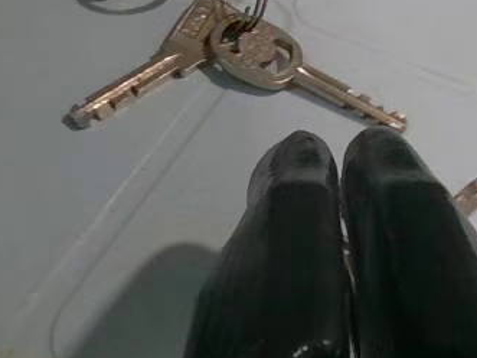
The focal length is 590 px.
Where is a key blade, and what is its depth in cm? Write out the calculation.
Location: (311, 80)
Edges: (296, 71), (404, 128)
Size in the image = sqrt((404 - 296)^2 + (128 - 71)^2) = 122 px
Actual size ≈ 3.0 cm
Depth = focal length * actual size / size in the image = 590 * 3.0 / 122 = 14.5 cm
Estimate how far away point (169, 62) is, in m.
0.137
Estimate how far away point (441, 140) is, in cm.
14.7
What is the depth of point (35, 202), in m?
0.111
